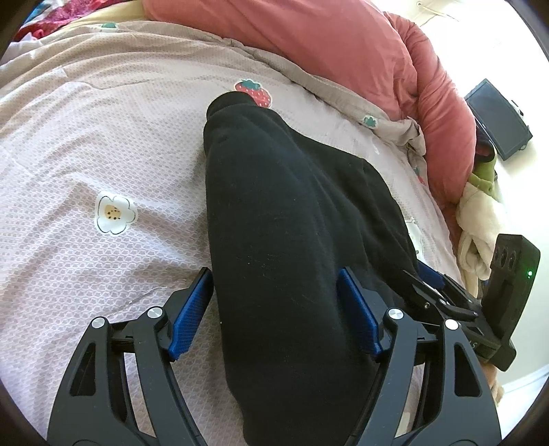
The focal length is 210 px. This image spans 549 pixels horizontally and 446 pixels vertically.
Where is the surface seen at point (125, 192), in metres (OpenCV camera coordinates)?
(-0.104, -0.018, 0.120)

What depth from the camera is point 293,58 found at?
1.042 feet

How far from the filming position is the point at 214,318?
0.381 ft

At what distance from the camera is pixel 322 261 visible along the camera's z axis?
4.04 inches

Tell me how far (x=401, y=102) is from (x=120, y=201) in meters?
0.63

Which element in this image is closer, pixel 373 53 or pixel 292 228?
pixel 292 228

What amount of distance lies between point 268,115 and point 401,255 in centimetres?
16.0

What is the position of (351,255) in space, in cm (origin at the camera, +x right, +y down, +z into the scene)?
(5.1, 2.4, 13.2)

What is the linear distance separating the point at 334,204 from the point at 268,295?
8.4 centimetres

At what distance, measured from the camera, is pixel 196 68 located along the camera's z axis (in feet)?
0.74

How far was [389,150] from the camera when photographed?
450 millimetres

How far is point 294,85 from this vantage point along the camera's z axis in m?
0.33

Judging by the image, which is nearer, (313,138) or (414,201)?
(313,138)

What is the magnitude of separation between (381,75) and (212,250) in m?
0.48

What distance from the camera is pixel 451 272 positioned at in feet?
1.17

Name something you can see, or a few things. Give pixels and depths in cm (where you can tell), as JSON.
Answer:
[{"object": "black garment", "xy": [292, 240], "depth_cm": 9.9}, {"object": "dark tablet", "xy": [498, 120]}, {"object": "pink quilt", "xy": [103, 137], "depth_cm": 12.4}]

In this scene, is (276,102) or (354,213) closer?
(354,213)

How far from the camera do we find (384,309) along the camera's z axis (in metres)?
0.08
